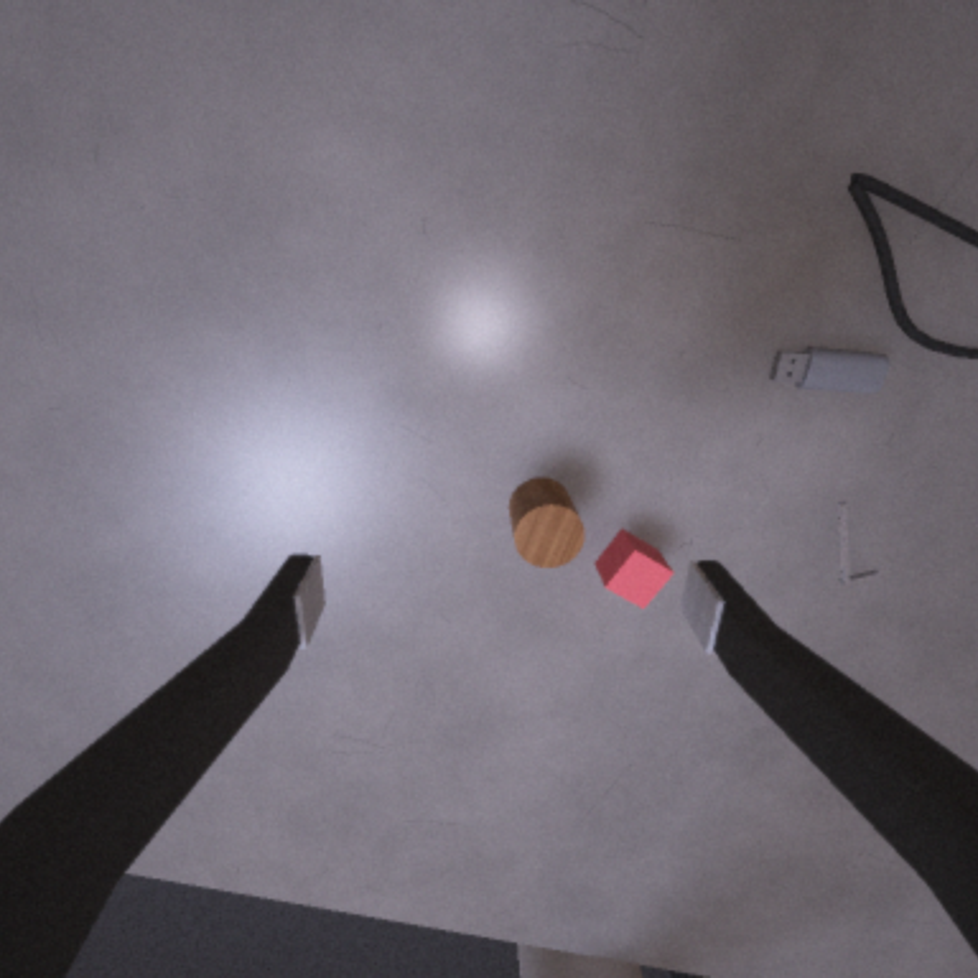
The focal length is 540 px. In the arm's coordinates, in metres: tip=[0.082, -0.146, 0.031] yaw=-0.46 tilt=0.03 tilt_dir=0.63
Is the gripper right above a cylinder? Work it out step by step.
Cylinder: at (546, 523)
Spot straight below the gripper: (490, 469)
Error right in the image: about 0.021 m
Error up in the image: about -0.012 m
Image right, in the arm's axes = (cos(yaw), sin(yaw)) = (cos(-0.46), sin(-0.46)) = (0.896, -0.444)
Image up, in the arm's axes = (-sin(yaw), cos(yaw)) = (0.444, 0.896)
Move = error right * image right + error up * image up = 0.021 * (0.896, -0.444) + (-0.012) * (0.444, 0.896) = (0.013, -0.020) m
New position = tip + move = (0.082, -0.146) + (0.013, -0.020) = (0.095, -0.166) m
Length of the move = sqrt(0.013^2 + (-0.020)^2) = 0.024 m
Lined up (within 0.02 m)? 0.024 >= 0.02, so no
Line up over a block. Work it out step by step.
Block: at (632, 569)
Spot straight below the gripper: (490, 469)
Error right in the image: about 0.063 m
Error up in the image: about -0.038 m
Image right, in the arm's axes = (cos(yaw), sin(yaw)) = (cos(-0.46), sin(-0.46)) = (0.896, -0.444)
Image up, in the arm's axes = (-sin(yaw), cos(yaw)) = (0.444, 0.896)
Move = error right * image right + error up * image up = 0.063 * (0.896, -0.444) + (-0.038) * (0.444, 0.896) = (0.040, -0.062) m
New position = tip + move = (0.082, -0.146) + (0.040, -0.062) = (0.122, -0.208) m
Length of the move = sqrt(0.040^2 + (-0.062)^2) = 0.074 m
Lined up already (within 0.02 m)? 0.074 >= 0.02, so no
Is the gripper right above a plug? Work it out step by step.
Plug: at (831, 370)
Spot straight below the gripper: (490, 469)
Error right in the image: about 0.138 m
Error up in the image: about 0.048 m
Image right, in the arm's axes = (cos(yaw), sin(yaw)) = (cos(-0.46), sin(-0.46)) = (0.896, -0.444)
Image up, in the arm's axes = (-sin(yaw), cos(yaw)) = (0.444, 0.896)
Move = error right * image right + error up * image up = 0.138 * (0.896, -0.444) + 0.048 * (0.444, 0.896) = (0.145, -0.018) m
New position = tip + move = (0.082, -0.146) + (0.145, -0.018) = (0.227, -0.164) m
Length of the move = sqrt(0.145^2 + (-0.018)^2) = 0.146 m
Lined up (within 0.02 m)? 0.146 >= 0.02, so no
